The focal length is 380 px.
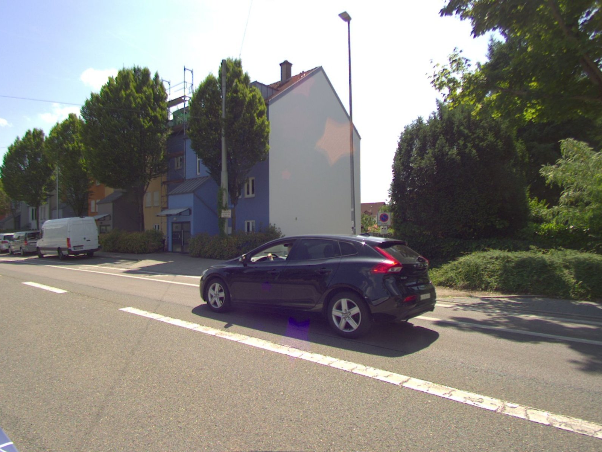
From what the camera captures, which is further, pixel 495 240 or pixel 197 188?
pixel 197 188

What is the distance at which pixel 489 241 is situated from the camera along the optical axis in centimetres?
1428

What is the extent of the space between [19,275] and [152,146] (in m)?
14.3

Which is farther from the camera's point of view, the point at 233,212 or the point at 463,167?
the point at 233,212

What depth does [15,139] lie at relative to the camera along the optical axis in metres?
39.3

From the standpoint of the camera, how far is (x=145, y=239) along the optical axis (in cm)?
2467

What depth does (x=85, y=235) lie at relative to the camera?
74.9 ft

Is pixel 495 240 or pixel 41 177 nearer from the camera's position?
pixel 495 240

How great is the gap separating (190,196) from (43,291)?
49.8 ft

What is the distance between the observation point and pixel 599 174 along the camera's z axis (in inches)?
492

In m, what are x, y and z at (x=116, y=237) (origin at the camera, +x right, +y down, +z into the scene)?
(-13.56, 0.85, 26.57)

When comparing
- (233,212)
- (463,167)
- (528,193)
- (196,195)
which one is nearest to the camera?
(463,167)

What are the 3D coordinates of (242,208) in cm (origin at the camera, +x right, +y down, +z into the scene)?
(-389, -111, 2442)

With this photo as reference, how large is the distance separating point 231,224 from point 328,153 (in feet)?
34.3

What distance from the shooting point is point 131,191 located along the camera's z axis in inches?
1052

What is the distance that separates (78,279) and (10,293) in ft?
10.1

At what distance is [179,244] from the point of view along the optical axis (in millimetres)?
24387

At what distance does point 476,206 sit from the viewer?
1417 cm

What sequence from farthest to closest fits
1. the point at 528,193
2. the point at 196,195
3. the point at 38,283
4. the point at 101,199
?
the point at 101,199
the point at 196,195
the point at 528,193
the point at 38,283

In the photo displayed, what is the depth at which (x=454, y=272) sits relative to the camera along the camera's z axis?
446 centimetres

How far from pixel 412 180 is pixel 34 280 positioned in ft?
45.4

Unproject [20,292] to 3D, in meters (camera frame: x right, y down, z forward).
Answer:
(-7.03, 1.61, 8.88)

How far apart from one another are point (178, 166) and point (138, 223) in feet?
23.5
